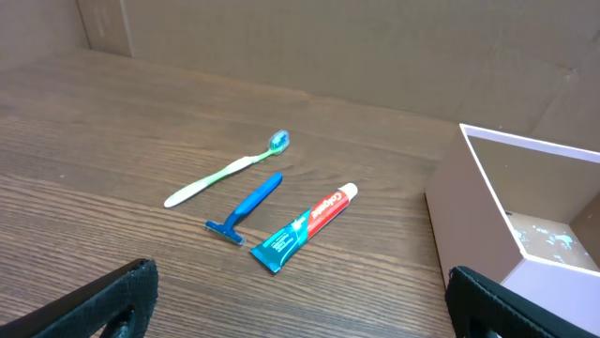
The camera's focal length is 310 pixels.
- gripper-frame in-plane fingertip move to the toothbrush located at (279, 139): Left: 3 cm, down: 7 cm.
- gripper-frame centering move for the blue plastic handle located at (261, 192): Left: 4 cm, down: 10 cm.
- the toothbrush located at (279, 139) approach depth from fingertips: 32 cm.
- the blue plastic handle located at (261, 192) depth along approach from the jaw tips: 22 cm.
